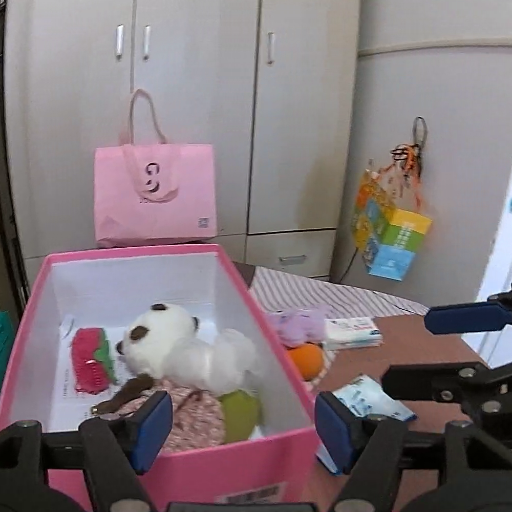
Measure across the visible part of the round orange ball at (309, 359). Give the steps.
Real span ≈ 3.8 cm
Endpoints: (301, 345), (318, 374)
Apparent span = √((318 - 301)² + (374 - 345)²) = 34 px
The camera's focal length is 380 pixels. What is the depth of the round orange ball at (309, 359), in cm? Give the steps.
Depth = focal length × real span / apparent span = 380 × 3.8 / 34 = 42.5 cm
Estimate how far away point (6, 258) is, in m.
0.788
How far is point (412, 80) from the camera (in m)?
0.839
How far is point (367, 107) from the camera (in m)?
1.069
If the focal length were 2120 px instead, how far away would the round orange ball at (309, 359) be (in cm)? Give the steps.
Depth = focal length × real span / apparent span = 2120 × 3.8 / 34 = 236.9 cm
